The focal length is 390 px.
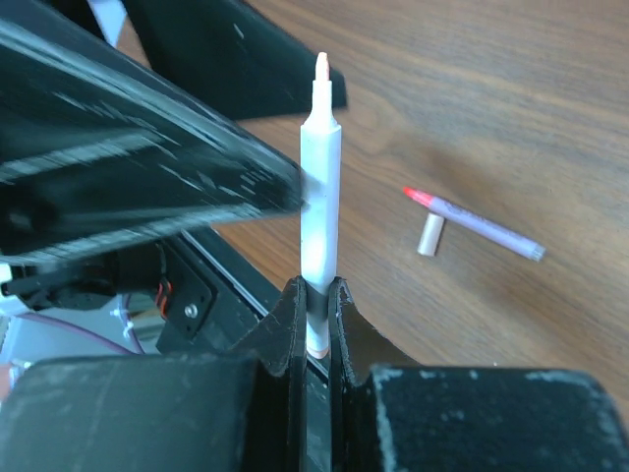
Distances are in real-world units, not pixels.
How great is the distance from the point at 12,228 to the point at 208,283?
0.32m

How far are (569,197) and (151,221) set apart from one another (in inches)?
9.77

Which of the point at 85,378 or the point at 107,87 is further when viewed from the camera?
the point at 107,87

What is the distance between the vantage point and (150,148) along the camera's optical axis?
8.8 centimetres

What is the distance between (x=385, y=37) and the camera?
12.23 inches

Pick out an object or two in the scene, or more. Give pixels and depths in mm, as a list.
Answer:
- white pen [319, 177]: 117 mm
- small pale cap [429, 234]: 284 mm

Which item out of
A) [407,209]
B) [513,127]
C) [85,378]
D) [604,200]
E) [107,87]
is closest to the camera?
[85,378]

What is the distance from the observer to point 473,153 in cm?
27.4

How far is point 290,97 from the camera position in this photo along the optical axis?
14.4 cm

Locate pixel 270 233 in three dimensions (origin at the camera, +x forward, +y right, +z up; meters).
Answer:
(0.373, -0.049, 0.008)

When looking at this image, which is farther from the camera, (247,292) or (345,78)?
(247,292)

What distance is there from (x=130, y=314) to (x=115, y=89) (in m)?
0.47

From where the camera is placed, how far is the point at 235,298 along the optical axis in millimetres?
393

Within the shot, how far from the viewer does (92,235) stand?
3.92 inches

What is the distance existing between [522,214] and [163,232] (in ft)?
0.77

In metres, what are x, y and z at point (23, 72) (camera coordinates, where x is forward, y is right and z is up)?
(0.079, -0.062, 0.035)

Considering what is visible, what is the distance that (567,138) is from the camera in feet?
0.80

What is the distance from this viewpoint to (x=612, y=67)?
0.23 metres
